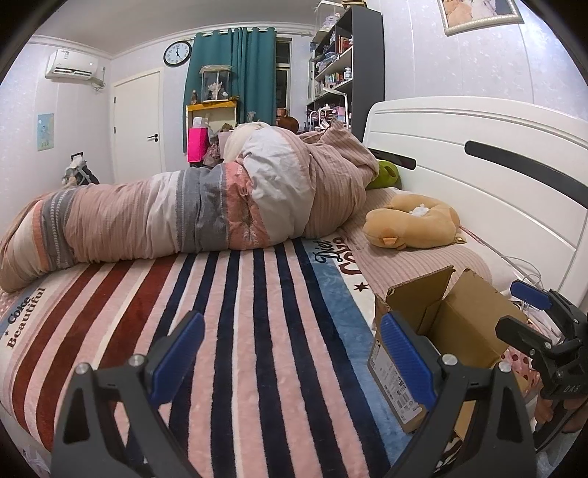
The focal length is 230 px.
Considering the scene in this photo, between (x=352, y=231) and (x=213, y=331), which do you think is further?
(x=352, y=231)

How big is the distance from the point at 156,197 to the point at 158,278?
0.23m

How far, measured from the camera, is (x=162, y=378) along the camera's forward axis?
0.06m

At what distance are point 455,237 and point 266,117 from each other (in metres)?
2.63

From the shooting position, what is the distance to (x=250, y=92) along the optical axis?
2.29m

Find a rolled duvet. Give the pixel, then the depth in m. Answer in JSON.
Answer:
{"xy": [191, 217], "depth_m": 0.575}

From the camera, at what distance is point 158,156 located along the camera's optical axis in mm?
2518

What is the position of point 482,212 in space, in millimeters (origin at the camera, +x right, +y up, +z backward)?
(627, 121, -545)

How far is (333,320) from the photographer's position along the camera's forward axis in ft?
1.43

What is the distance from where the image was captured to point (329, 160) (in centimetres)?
63.3

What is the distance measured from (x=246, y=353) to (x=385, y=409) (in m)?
0.25

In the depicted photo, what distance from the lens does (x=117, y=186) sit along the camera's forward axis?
1.809ft

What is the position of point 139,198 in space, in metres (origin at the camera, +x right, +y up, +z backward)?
(-0.444, 0.144, -0.530)

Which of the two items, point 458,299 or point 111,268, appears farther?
point 111,268

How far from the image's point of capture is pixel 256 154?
0.60 metres

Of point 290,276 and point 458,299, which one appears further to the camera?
point 290,276

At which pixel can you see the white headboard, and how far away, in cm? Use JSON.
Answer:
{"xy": [478, 177], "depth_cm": 54.7}

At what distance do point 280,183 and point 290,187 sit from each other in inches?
1.12

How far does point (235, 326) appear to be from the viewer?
41.5 cm
